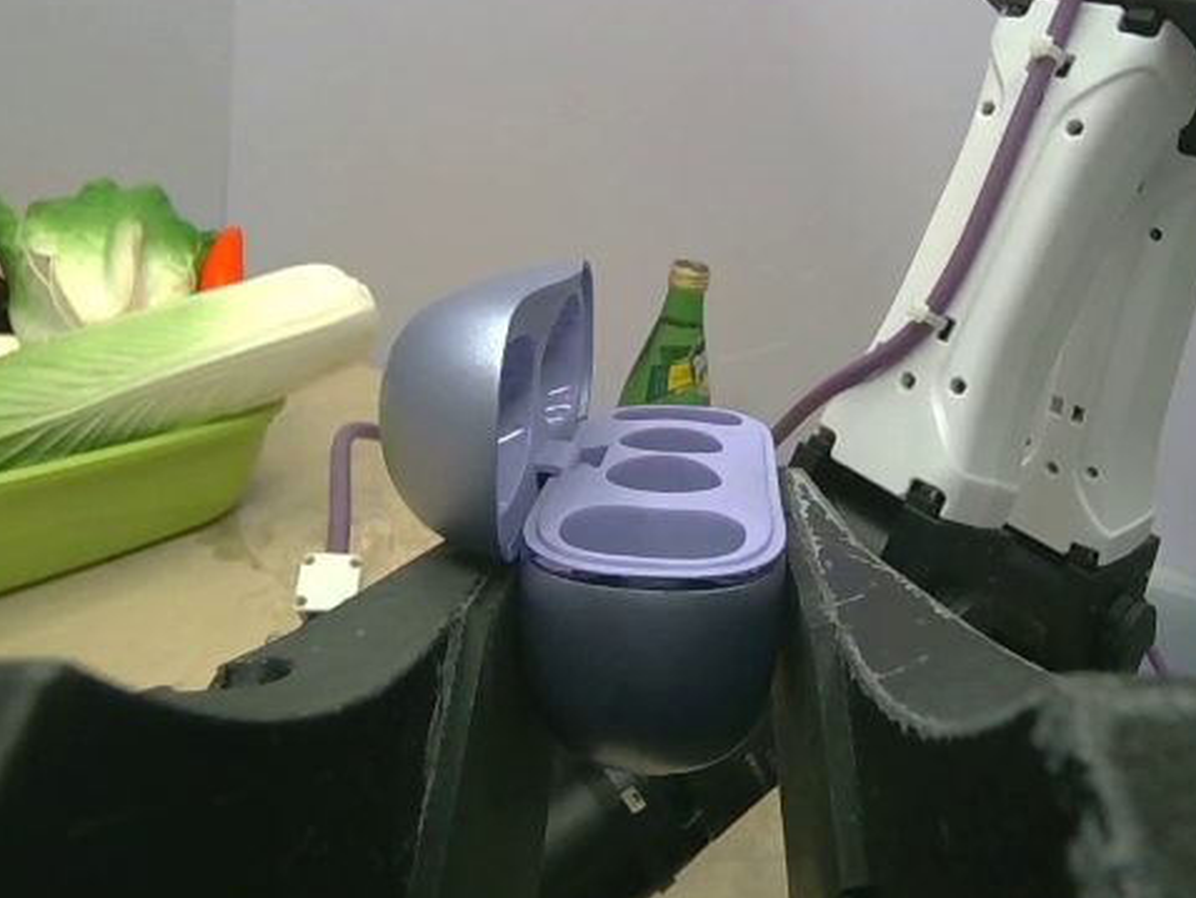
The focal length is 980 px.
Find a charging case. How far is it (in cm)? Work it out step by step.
Location: (639, 519)
Endpoints: (470, 288), (754, 724)
Size in pixels = √((754 - 470)² + (724 - 288)²) = 520 px
Real size ≈ 5.9 cm
Depth = focal length × real size / size in pixels = 980 × 5.9 / 520 = 11.1 cm
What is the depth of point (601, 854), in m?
0.28
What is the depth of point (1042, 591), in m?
0.44
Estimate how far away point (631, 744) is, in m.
0.10
